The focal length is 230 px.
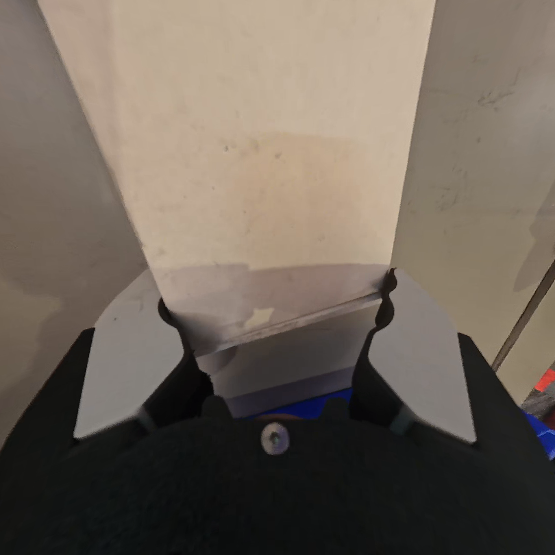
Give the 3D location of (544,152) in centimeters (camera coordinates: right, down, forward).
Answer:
(20.9, -9.7, 18.2)

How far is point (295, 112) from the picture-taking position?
0.072m

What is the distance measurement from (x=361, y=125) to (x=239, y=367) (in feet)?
0.575

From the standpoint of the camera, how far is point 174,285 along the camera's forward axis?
8.6 centimetres

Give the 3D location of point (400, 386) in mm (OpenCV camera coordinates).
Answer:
(33, 30, 63)

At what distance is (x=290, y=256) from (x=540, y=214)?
0.883 ft

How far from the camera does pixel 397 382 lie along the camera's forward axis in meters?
0.064

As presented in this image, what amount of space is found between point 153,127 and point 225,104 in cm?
2.1

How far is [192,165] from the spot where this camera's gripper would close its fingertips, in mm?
81

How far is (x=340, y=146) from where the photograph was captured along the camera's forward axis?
3.21 inches

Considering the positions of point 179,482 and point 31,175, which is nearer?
point 179,482

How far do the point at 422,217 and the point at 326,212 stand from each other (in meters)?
0.124

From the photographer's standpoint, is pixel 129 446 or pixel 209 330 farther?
pixel 209 330

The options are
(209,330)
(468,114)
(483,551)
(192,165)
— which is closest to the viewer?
(483,551)

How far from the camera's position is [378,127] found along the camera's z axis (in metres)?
0.083

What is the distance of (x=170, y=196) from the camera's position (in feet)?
0.236

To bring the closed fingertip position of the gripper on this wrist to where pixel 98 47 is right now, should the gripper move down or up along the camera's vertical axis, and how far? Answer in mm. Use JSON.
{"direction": "up", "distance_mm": 43}

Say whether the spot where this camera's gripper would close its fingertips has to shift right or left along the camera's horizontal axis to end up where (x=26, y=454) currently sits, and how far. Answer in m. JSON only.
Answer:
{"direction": "left", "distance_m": 0.053}

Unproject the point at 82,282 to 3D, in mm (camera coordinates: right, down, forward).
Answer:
(-105, 3, 125)

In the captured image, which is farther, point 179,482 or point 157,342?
point 157,342

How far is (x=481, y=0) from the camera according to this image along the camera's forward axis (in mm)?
121

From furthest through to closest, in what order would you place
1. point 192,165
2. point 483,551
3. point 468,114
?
1. point 468,114
2. point 192,165
3. point 483,551

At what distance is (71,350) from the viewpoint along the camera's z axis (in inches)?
2.86

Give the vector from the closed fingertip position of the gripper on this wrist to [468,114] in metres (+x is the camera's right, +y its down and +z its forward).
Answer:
(0.122, -0.094, 0.005)

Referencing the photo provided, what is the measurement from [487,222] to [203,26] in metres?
0.242

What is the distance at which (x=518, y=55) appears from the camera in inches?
5.54

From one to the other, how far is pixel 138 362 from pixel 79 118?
4.10 inches
